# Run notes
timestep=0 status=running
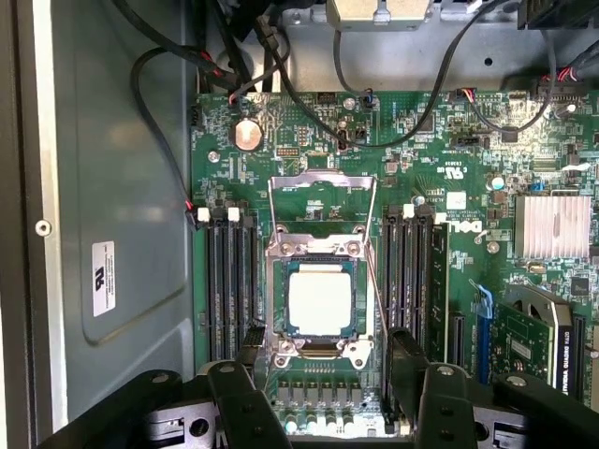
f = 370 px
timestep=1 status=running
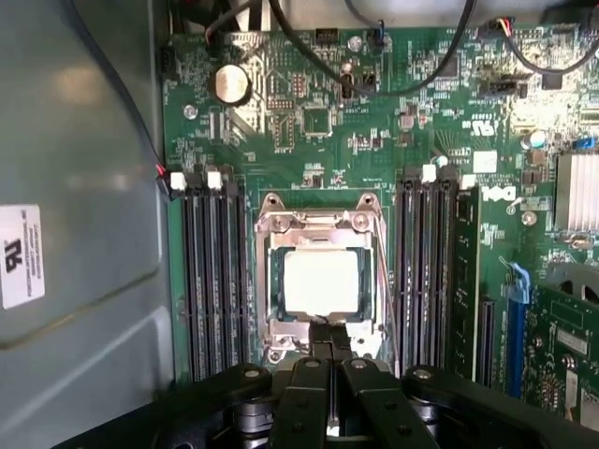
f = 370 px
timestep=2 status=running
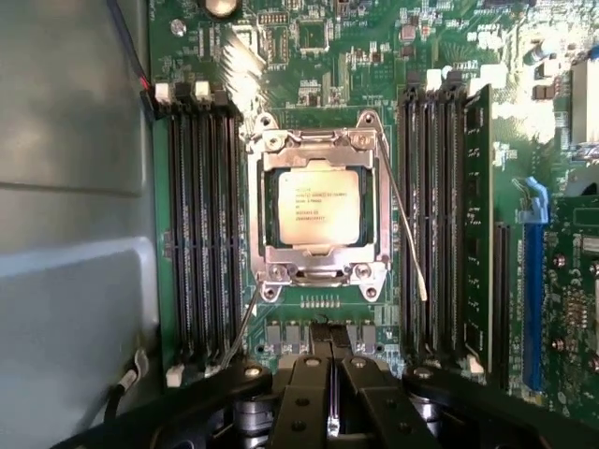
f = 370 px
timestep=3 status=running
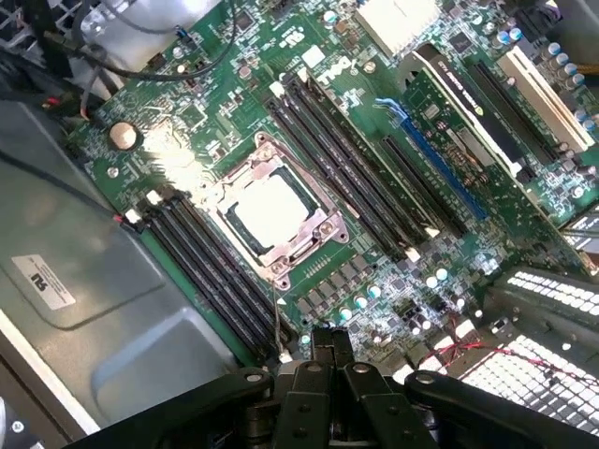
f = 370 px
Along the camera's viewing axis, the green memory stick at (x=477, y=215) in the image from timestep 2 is 18 centimeters out.
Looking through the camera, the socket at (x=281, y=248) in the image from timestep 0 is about 25 centimeters away.
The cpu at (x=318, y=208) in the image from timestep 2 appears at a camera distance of 19 centimeters.
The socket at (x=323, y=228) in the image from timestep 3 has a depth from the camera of 27 centimeters.
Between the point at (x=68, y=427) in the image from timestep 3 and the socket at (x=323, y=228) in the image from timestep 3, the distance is 18 centimeters.
